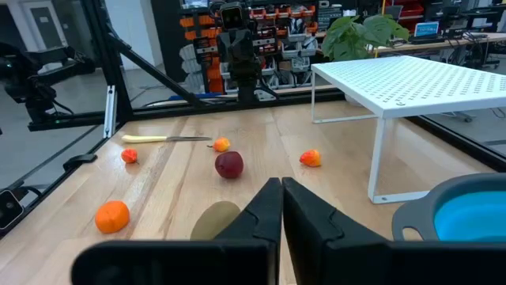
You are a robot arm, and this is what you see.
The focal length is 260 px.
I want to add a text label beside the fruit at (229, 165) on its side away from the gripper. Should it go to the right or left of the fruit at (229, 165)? Left.
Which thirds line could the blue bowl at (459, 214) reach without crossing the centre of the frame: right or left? Right.
